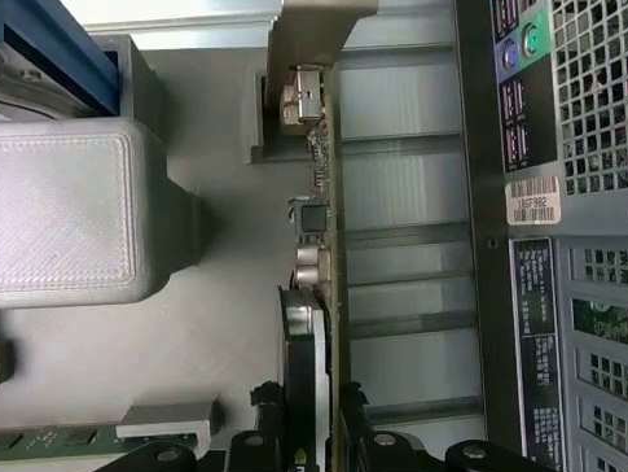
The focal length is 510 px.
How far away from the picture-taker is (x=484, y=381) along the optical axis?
0.722 feet

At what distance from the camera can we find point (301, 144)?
0.218m

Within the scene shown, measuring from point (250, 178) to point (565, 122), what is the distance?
4.80 inches

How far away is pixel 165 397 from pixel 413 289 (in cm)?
11.9

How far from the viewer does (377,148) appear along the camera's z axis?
0.746ft

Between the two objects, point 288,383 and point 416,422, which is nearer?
point 288,383

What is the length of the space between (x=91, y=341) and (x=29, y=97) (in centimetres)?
11.7

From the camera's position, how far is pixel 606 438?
19.7 centimetres

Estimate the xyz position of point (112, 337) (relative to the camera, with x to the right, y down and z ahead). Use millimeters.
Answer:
(-87, 44, 214)

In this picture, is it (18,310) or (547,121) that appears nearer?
(547,121)

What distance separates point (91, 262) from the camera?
75 mm

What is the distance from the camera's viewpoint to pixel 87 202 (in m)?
0.075

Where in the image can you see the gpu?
(307,357)

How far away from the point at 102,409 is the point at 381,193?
153mm

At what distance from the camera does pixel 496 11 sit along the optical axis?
21.3 centimetres

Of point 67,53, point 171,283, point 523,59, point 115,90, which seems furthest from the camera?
point 171,283

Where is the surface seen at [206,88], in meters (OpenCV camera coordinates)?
(-0.046, -0.063, 0.218)

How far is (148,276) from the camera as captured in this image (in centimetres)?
7.9
